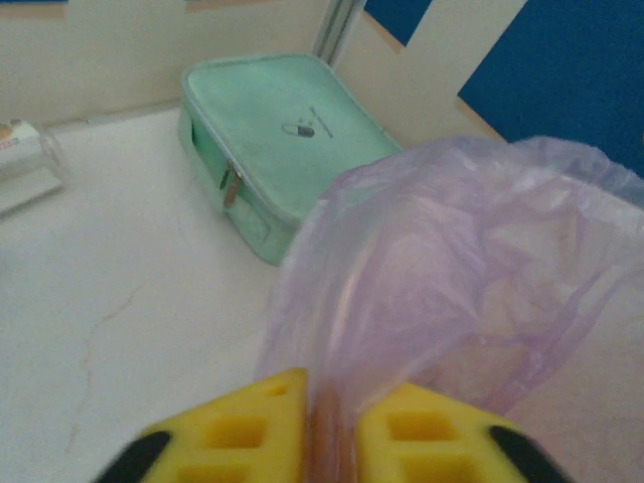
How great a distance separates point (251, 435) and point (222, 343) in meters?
0.333

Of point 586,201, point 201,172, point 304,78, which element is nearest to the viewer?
point 586,201

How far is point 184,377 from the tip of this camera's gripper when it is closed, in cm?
30.7

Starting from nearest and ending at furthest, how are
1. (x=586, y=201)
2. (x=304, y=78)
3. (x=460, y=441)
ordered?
1. (x=460, y=441)
2. (x=586, y=201)
3. (x=304, y=78)

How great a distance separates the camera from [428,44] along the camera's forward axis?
0.577m

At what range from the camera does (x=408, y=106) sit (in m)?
0.638

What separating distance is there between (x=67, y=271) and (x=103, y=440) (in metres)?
0.158

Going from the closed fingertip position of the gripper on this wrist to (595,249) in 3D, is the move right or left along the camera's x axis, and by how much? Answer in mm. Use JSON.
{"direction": "right", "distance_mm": 136}

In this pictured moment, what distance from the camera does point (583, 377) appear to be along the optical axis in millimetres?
225

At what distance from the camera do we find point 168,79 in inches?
21.06

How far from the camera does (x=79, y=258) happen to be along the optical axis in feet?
1.256

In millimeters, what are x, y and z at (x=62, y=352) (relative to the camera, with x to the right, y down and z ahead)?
(-222, 95, 334)

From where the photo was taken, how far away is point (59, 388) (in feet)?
1.050

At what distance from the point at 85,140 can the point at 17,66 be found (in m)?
0.090

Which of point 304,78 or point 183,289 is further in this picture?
point 304,78

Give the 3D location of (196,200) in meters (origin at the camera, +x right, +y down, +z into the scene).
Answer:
(-0.149, -0.047, 0.467)

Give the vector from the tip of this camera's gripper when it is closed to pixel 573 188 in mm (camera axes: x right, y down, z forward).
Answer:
(117, -60, 92)

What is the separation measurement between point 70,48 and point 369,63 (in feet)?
1.412

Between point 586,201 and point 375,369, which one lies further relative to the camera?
point 586,201

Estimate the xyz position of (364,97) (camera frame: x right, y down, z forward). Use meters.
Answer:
(0.073, -0.250, 0.688)

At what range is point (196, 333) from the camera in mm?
384

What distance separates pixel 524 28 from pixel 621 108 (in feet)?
0.490

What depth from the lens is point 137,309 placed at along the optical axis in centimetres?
37.6

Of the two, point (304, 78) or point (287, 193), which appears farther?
point (304, 78)

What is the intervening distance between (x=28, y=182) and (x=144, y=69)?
0.200 meters

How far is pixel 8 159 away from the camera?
0.349m

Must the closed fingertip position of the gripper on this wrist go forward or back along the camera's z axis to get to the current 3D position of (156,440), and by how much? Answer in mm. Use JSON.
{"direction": "back", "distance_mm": 32}
